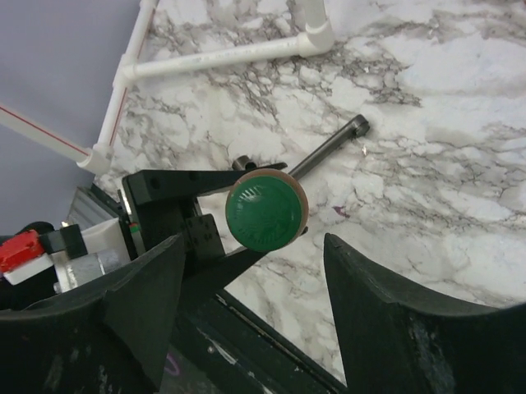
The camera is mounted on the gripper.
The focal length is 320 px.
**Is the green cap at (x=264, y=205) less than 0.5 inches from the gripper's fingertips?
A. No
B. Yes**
A

